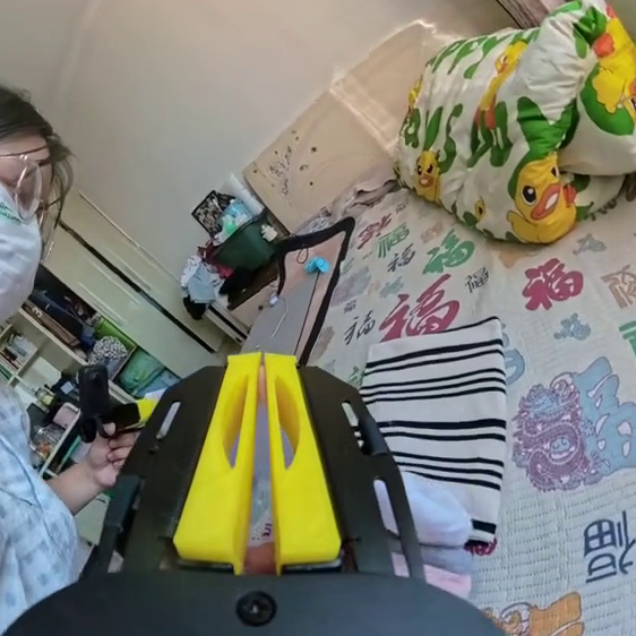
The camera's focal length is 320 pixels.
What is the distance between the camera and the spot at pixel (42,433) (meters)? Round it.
1.8 m
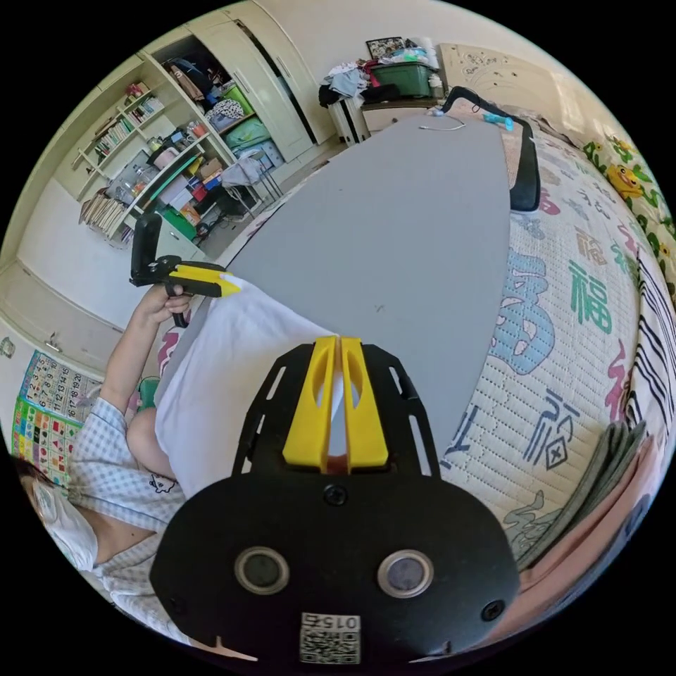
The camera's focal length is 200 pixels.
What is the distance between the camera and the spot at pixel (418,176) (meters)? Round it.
0.3 m
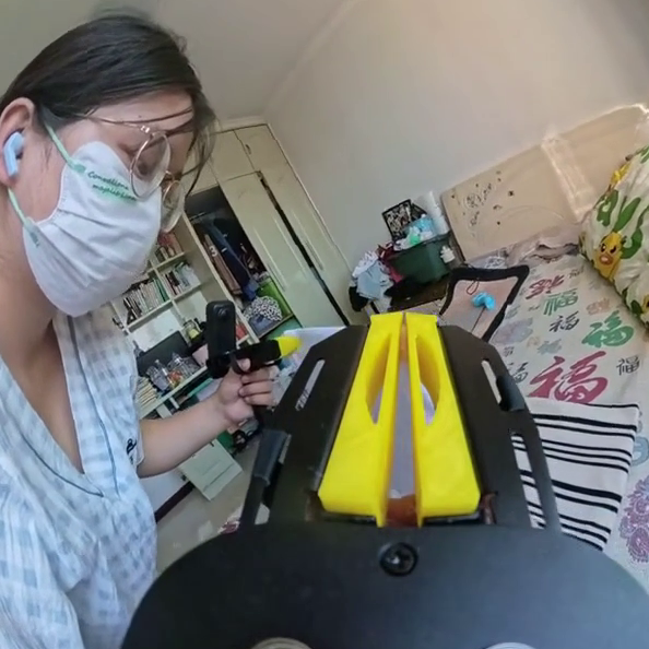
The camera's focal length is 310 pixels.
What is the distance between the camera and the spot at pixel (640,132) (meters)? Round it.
0.8 m
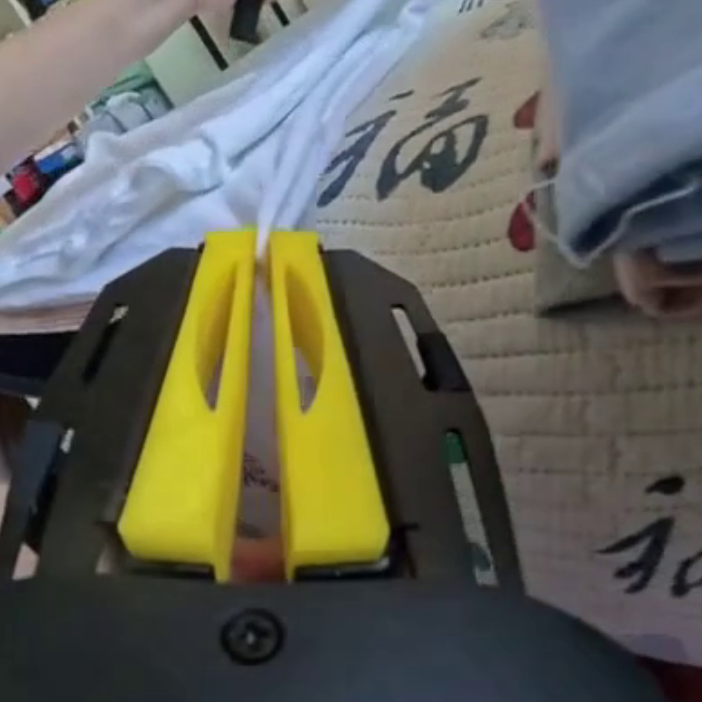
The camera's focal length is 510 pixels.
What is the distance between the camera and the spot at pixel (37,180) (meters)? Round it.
2.2 m
